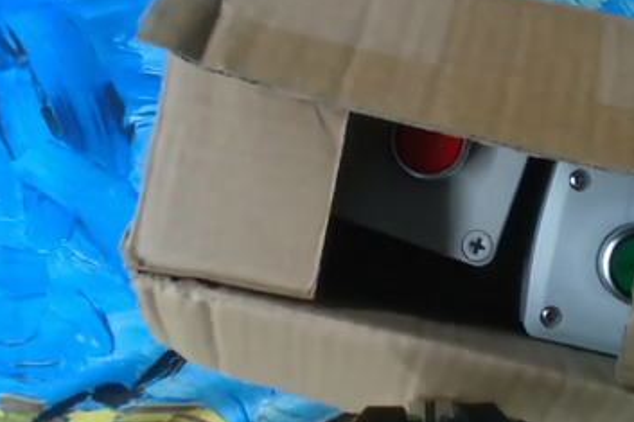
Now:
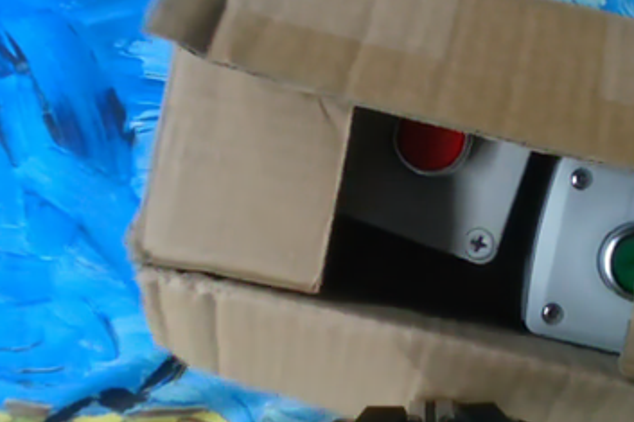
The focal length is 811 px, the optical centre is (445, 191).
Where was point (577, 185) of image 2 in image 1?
[576, 186]
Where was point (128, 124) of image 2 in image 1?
[127, 119]
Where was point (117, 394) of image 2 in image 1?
[112, 389]
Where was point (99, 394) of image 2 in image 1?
[94, 389]
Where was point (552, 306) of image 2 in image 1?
[550, 308]
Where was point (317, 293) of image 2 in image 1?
[312, 299]
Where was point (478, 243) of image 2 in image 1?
[477, 245]
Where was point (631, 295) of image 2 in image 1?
[629, 299]
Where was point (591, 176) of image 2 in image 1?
[590, 178]
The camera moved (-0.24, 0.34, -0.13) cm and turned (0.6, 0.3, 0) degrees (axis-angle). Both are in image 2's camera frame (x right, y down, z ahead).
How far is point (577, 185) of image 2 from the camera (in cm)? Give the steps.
In image 1: (576, 186)
Lens distortion: small
With the camera's turn undone = (576, 186) rotated by (-0.6, -0.3, 0) degrees = (572, 194)
Shift in y = 194 - 185 = 9 px, too small to triangulate
Depth by eye ≈ 30.6 cm
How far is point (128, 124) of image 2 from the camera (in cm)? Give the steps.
In image 1: (127, 119)
Lens distortion: small
With the camera's turn undone = (127, 119) rotated by (-0.6, -0.3, 0) degrees = (122, 127)
Shift in x = 122 - 128 = -6 px, too small to triangulate
Depth by eye ≈ 38.3 cm
